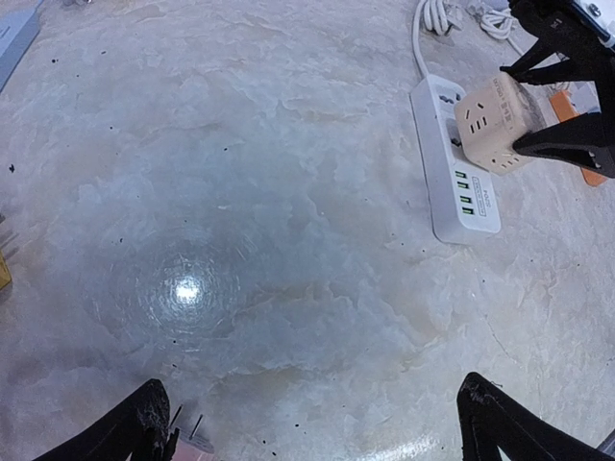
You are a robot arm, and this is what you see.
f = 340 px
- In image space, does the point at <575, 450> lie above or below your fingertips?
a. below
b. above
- a.
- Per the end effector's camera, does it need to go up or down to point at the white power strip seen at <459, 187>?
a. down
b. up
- b.
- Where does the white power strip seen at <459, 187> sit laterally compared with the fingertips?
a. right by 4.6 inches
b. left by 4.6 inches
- a.
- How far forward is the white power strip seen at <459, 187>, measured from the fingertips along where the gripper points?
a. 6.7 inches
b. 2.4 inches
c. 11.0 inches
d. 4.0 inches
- a.
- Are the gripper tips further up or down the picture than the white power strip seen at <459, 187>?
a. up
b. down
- b.
